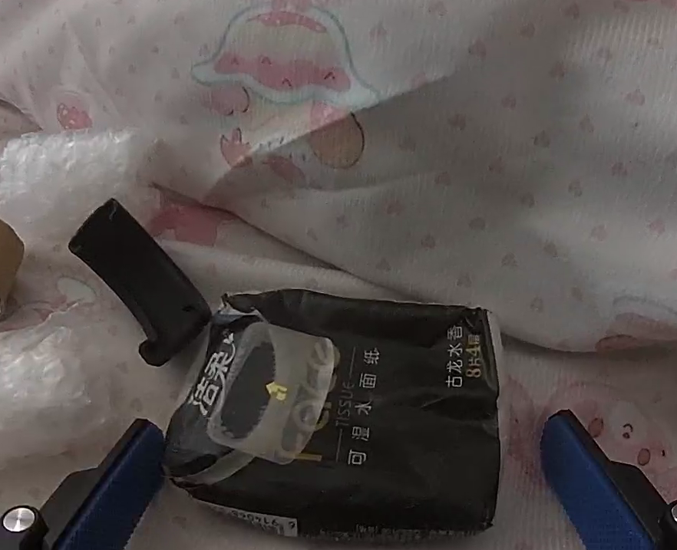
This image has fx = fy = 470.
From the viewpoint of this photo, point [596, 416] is 10.6cm away.
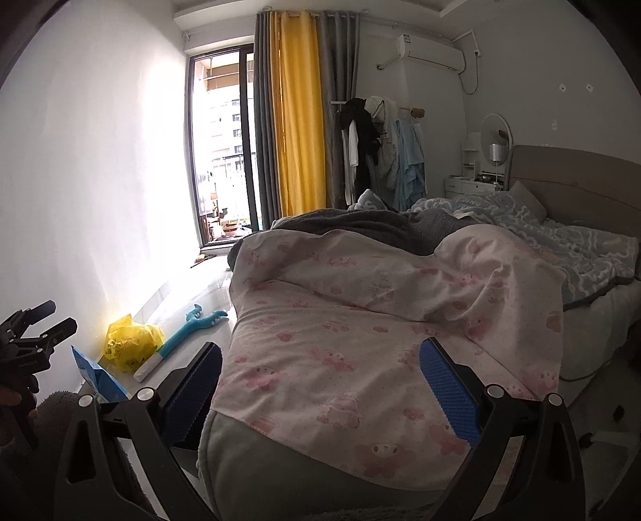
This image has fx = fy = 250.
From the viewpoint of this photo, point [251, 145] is 220.3cm away.
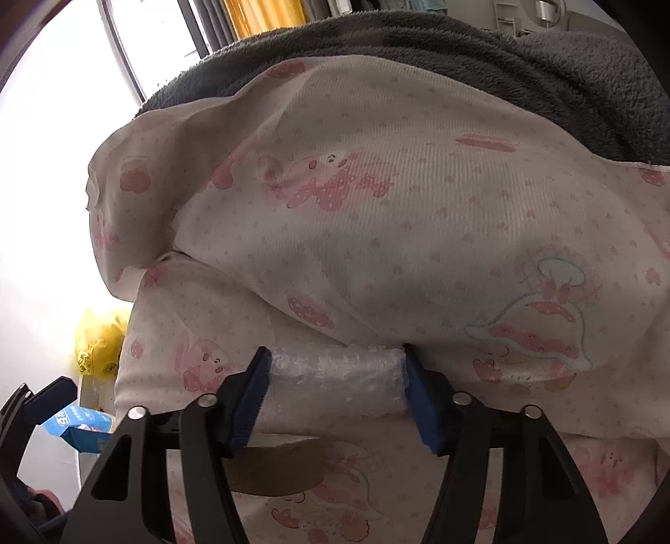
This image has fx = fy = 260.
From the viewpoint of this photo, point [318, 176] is 11.3cm away.
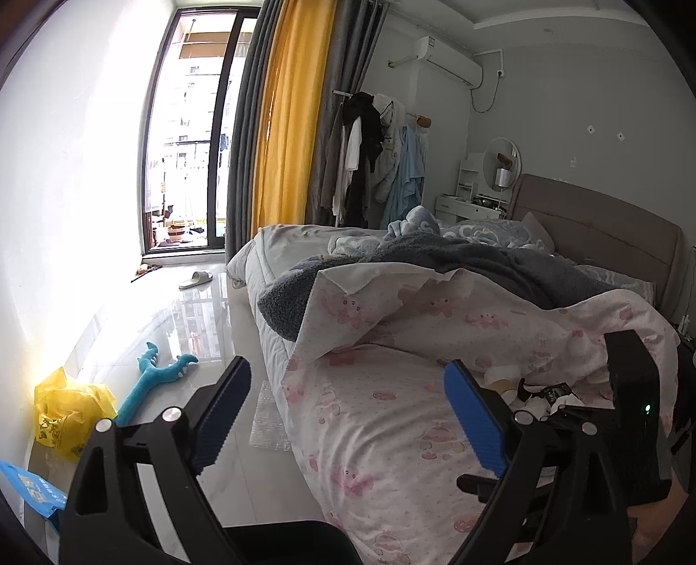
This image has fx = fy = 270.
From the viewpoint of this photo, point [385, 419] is 28.5cm away.
